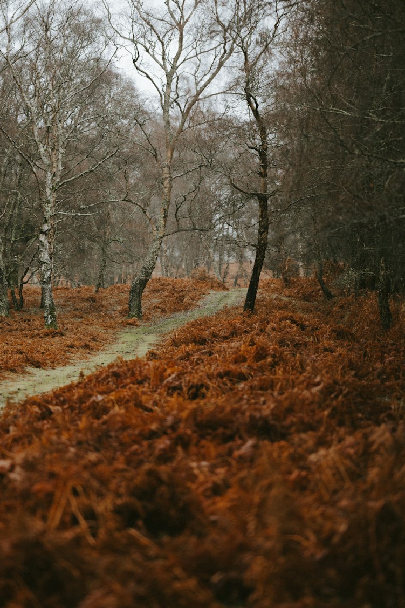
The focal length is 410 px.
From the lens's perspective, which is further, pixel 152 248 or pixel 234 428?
pixel 152 248

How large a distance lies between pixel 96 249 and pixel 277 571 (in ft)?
96.0

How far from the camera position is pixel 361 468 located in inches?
113

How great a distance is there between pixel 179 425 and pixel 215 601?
172 cm

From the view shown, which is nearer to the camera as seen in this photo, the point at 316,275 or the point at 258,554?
the point at 258,554

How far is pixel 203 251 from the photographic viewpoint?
39646 millimetres

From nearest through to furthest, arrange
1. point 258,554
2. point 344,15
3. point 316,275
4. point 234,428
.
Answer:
point 258,554
point 234,428
point 344,15
point 316,275

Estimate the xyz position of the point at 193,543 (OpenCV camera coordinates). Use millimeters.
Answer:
(-46, 1147, 2059)

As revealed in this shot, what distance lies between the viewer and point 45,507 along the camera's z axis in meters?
2.39

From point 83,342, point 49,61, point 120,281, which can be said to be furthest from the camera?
point 120,281

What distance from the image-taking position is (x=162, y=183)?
17696 mm

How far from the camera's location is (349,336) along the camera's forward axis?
342 inches

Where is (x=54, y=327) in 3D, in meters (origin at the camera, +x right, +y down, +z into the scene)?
(-4.94, 0.77, 13.72)

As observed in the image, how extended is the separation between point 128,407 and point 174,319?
12498 millimetres

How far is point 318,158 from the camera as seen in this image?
11.8 metres

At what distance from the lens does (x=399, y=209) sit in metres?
4.41

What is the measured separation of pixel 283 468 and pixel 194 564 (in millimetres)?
935

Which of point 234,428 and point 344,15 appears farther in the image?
point 344,15

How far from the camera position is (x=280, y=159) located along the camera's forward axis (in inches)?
585

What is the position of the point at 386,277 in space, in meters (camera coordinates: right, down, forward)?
(4.30, -0.65, 9.78)

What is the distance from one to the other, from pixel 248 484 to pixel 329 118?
8.04 meters

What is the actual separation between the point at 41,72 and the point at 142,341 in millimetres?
10446

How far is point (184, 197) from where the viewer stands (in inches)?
627
